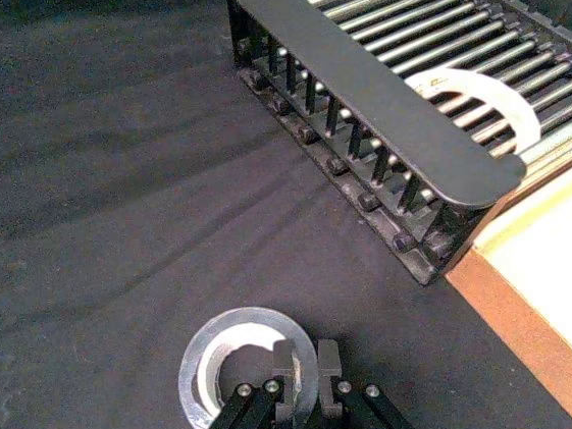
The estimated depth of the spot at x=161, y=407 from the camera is 18.4 cm.
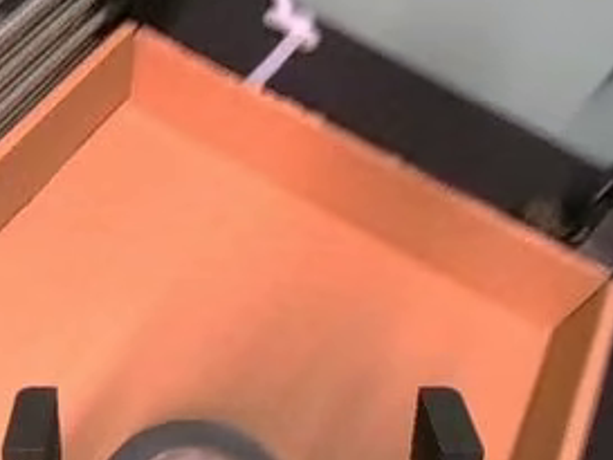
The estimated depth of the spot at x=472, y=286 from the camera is 33.8 cm.
